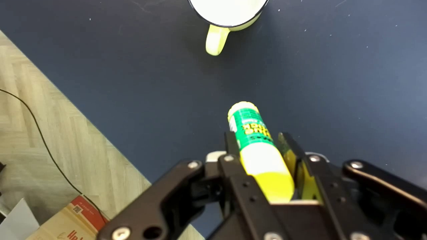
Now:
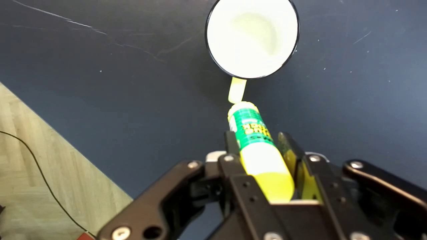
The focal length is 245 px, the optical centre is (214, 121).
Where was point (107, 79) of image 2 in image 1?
[97, 28]
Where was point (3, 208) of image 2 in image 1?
[4, 166]
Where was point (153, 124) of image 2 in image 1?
[138, 76]
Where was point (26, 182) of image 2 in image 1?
[26, 143]
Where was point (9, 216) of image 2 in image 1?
[9, 174]
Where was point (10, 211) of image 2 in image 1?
[10, 169]
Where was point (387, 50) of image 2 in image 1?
[367, 15]
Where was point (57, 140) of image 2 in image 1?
[57, 104]
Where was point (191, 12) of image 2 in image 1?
out of view
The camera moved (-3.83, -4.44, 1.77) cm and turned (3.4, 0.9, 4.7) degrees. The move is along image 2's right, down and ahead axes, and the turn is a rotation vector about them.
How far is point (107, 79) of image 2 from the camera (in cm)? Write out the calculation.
Match in image 1: (97, 28)
Lens distortion: small
Without the rotation = (97, 28) rotated by (-3.4, -0.9, -4.7) degrees = (88, 53)
Shift in y = 53 - 79 = -26 px
Pixels from centre = 53 - 121 = -68 px
Depth = (focal length · move down - pixels from centre · move ahead) / shift = (245 · (-4.44) - (-68) · 1.77) / (-26) = (-1087.8 - (-120.36)) / (-26) = -967.44 / (-26) = 37.2 cm
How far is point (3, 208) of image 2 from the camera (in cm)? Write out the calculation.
Match in image 1: (4, 166)
Lens distortion: small
Without the rotation = (4, 166) rotated by (-3.4, -0.9, -4.7) degrees = (-1, 200)
Shift in y = 200 - 208 = -8 px, too small to triangulate
Estimated depth ≈ 140.3 cm
